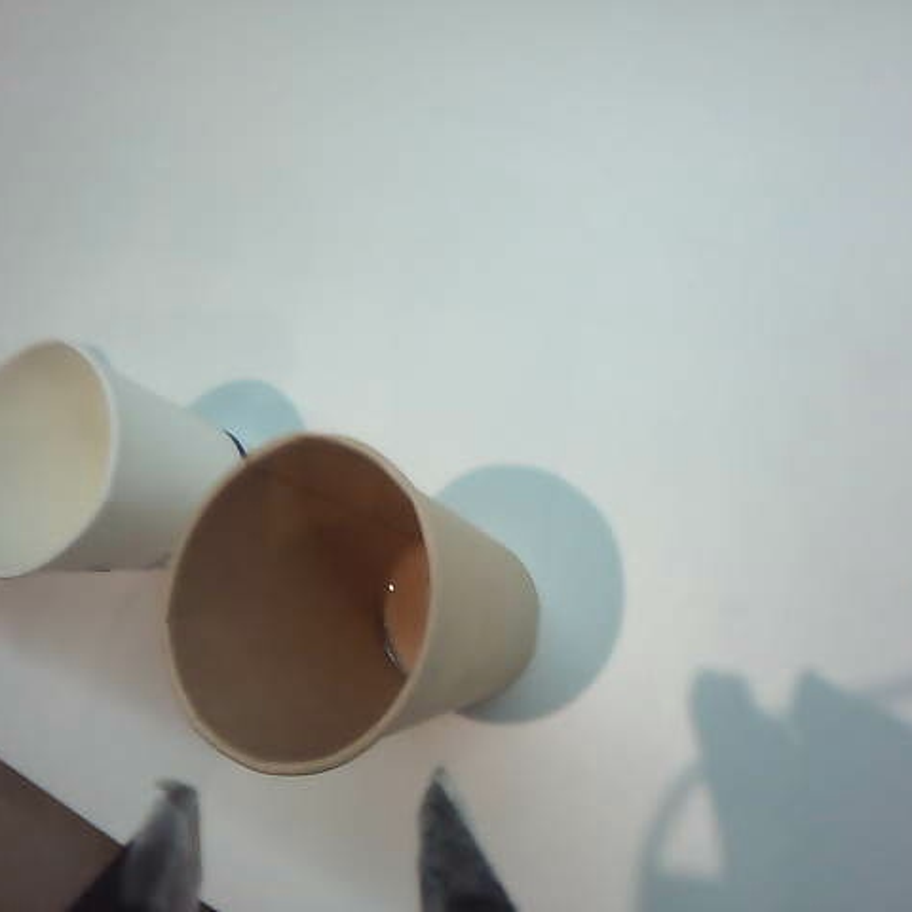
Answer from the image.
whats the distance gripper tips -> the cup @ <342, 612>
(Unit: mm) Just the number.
169
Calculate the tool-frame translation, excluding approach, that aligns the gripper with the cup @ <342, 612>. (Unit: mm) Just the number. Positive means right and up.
(-10, -98)
